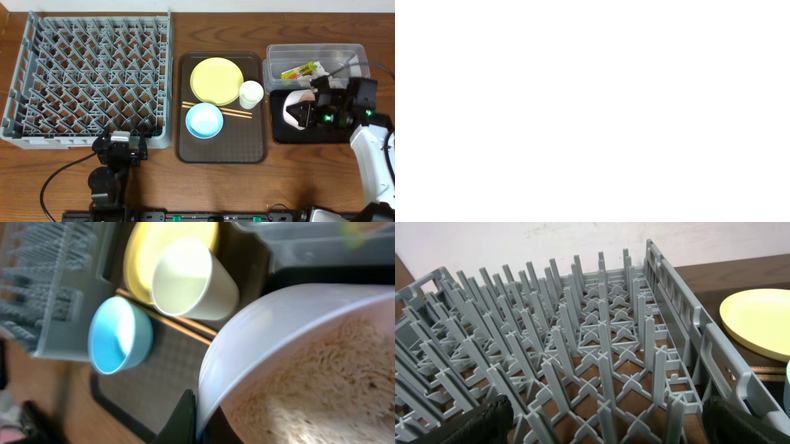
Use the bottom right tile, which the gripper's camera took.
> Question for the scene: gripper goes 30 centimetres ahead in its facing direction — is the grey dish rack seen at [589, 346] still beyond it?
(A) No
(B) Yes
(A)
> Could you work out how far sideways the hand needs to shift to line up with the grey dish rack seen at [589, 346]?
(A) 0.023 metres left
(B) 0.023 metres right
(A)
